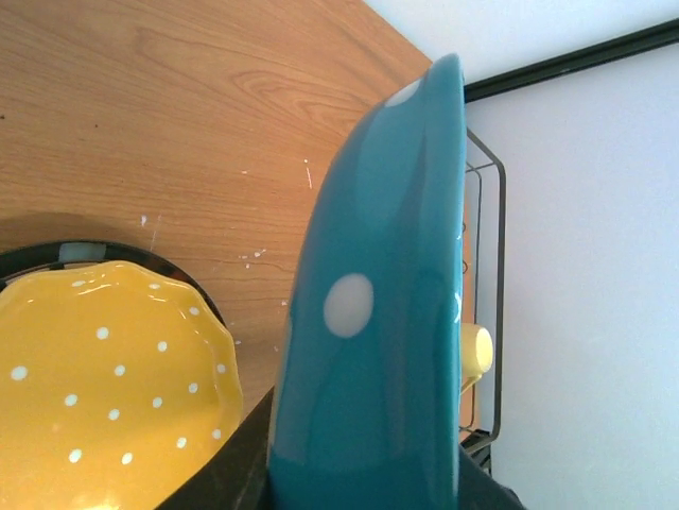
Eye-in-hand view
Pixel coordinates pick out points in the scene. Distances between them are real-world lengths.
(1) The spot at pixel (249, 197) is how far from the spot at pixel (603, 373)?
Solution: 70.9 cm
(2) Which object, the spot at pixel (603, 373) or the spot at pixel (340, 255), has more distance to the camera?
Solution: The spot at pixel (603, 373)
(3) I want to know how far the spot at pixel (555, 460) is from the spot at pixel (30, 259).
Solution: 89.4 cm
(4) Work out how far the spot at pixel (30, 259) is from the camera's viewpoint.
Solution: 23.7 cm
(5) In three-dimensional space, how far apart are the spot at pixel (612, 48) and the spot at pixel (340, 255)?
Solution: 89.9 cm
(6) What's the z-distance of the spot at pixel (612, 48) from the camera?
Solution: 72.7 cm
